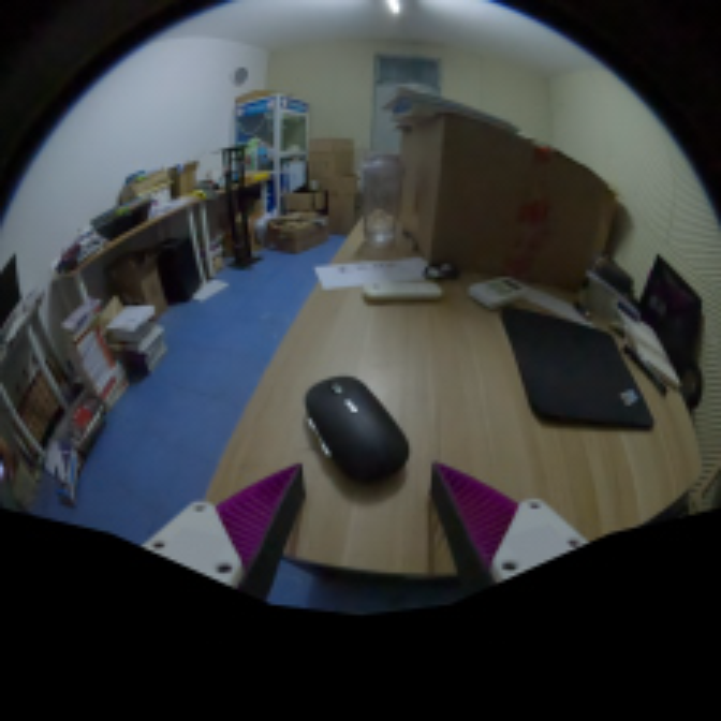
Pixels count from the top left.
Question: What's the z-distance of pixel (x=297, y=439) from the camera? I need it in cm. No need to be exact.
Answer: 22

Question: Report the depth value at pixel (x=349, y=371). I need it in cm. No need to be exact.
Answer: 28

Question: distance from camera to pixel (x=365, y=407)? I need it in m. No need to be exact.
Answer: 0.21

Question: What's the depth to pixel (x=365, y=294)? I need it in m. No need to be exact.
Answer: 0.39

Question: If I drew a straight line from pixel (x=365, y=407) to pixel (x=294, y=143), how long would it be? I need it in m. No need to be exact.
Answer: 3.91

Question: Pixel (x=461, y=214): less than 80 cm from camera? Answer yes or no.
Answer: Yes

